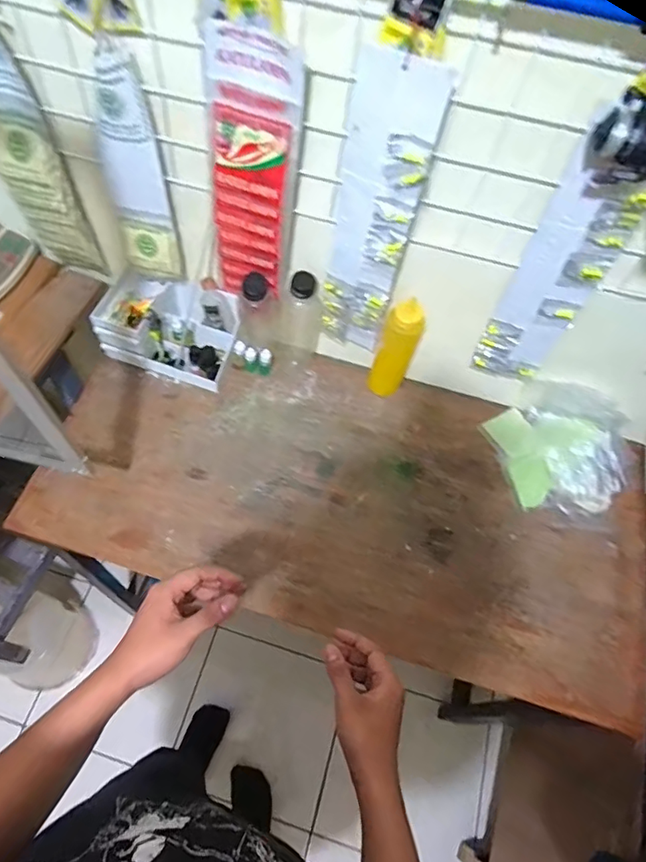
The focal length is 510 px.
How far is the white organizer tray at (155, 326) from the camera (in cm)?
90.3
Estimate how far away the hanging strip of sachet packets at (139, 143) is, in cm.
72.3
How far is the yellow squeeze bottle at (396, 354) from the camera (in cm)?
83.8
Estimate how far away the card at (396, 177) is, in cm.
67.7
